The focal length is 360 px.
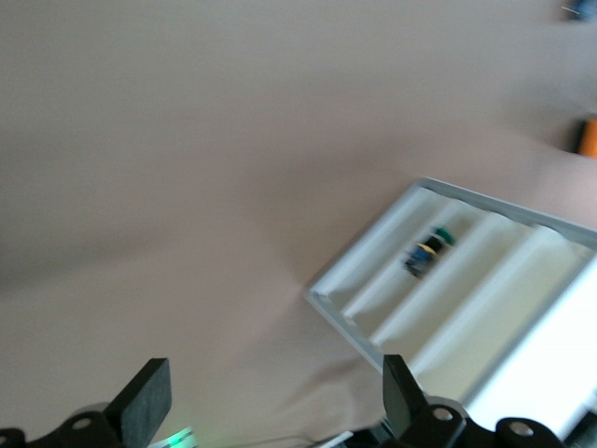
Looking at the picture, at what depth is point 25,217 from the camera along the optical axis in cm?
36.3

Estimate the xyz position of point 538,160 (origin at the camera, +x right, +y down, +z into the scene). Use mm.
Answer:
(518, -148, 783)

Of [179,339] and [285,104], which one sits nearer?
[285,104]

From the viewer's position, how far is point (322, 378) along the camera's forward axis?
2.323 ft

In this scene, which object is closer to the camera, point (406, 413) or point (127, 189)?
point (406, 413)

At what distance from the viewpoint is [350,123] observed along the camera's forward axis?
51.0 centimetres

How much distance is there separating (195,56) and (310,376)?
57.1 centimetres

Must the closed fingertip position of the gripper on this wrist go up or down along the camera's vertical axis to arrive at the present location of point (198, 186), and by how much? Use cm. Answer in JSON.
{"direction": "up", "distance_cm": 11.3}

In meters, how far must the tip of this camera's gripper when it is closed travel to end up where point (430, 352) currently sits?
0.320

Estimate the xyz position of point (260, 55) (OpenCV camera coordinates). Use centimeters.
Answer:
(-4.7, -19.9, 41.4)

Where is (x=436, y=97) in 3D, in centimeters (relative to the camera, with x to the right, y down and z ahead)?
(21.3, -20.6, 56.8)

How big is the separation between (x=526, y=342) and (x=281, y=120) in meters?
0.381

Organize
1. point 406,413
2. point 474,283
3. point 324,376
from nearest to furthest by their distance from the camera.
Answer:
point 406,413, point 474,283, point 324,376

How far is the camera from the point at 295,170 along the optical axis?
19.50 inches

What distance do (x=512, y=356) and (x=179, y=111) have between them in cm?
45.0

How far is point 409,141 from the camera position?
0.577 meters

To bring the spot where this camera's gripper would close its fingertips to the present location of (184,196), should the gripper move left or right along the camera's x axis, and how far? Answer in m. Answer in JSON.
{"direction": "left", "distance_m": 0.130}

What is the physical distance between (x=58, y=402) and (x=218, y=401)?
0.755 ft

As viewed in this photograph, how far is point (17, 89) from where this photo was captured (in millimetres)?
322

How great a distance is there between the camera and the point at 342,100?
490 mm

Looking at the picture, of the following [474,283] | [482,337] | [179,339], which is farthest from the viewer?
[179,339]

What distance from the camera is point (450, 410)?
104 mm

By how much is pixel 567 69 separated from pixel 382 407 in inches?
32.75

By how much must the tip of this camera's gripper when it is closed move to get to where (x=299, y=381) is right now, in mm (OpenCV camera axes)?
(7, 225, 511)

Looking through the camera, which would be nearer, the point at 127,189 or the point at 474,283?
the point at 127,189

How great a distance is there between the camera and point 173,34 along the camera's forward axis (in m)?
0.364

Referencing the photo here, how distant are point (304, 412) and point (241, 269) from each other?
38.3cm
